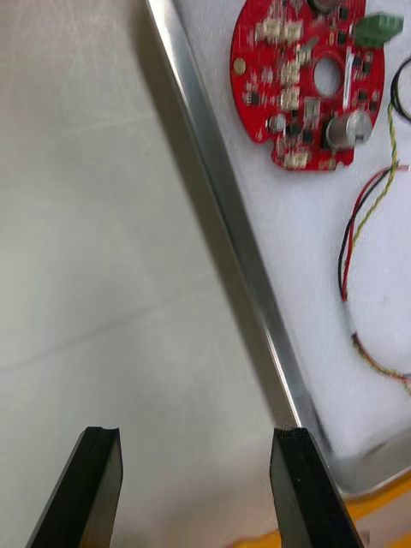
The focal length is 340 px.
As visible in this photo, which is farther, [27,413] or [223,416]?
[223,416]

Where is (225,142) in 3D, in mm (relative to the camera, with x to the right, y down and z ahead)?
(14, -68, 175)

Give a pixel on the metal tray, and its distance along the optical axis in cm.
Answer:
[223, 205], 17.1 cm

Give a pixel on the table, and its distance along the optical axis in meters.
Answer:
(85, 213), 0.164 meters

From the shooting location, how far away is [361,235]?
0.209m

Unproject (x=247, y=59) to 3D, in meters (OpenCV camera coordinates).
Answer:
(0.024, -0.102, 0.160)

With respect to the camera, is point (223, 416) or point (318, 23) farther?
point (223, 416)

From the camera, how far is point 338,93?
0.572ft

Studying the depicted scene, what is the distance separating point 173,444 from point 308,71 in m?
0.223

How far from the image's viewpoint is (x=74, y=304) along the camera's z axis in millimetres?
174

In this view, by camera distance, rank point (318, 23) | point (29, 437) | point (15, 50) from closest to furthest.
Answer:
point (15, 50) < point (318, 23) < point (29, 437)

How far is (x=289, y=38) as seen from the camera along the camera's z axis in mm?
161

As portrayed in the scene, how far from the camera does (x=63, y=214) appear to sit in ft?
0.531

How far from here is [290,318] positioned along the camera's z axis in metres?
0.211

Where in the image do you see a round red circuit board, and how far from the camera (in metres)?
(313, 82), 0.169 metres

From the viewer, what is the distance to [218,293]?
0.640 feet

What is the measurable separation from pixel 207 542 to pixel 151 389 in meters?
0.134

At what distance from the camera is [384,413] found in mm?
252

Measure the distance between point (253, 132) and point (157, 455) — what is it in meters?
0.195

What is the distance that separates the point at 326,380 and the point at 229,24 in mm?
218
